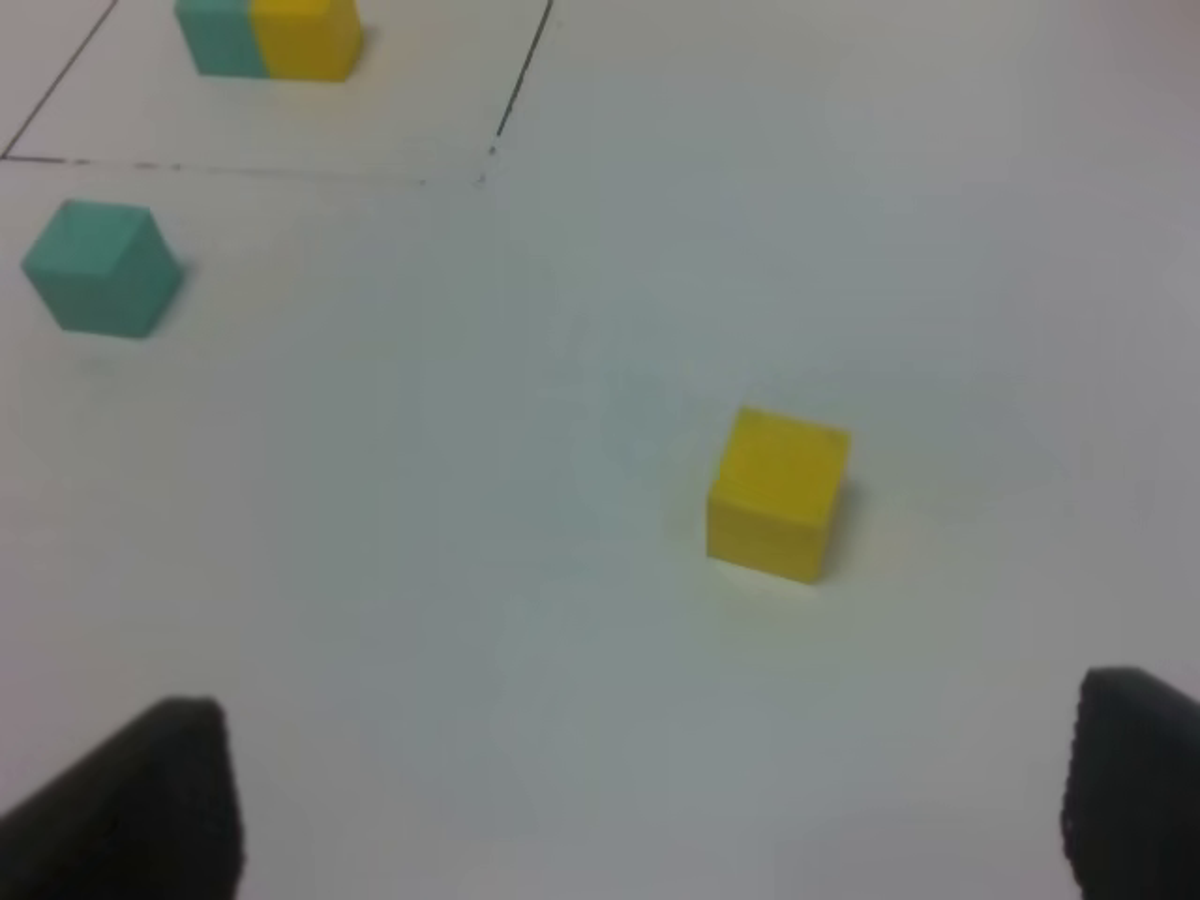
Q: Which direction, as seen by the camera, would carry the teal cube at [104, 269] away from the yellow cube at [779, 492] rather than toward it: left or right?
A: left
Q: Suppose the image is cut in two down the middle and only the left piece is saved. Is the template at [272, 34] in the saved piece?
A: yes
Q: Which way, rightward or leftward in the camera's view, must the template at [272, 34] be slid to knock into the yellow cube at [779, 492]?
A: rightward
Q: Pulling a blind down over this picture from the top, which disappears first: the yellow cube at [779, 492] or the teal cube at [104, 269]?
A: the teal cube
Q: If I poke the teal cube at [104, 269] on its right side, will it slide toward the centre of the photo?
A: no
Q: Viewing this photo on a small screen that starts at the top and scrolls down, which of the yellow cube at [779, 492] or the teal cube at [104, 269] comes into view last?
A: the yellow cube
